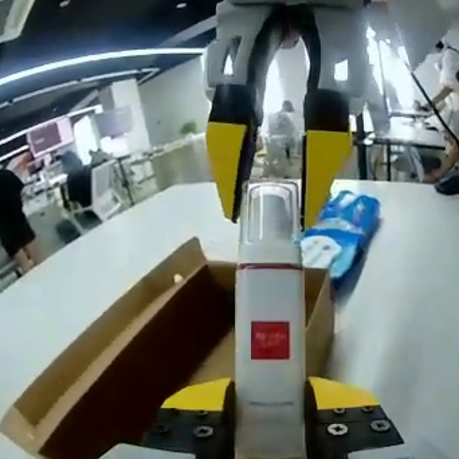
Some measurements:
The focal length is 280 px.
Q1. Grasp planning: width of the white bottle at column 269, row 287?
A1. 1.1 inches.

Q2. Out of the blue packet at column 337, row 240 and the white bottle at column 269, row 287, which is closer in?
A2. The white bottle.

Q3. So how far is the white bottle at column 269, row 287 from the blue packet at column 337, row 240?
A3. 13.3 inches.

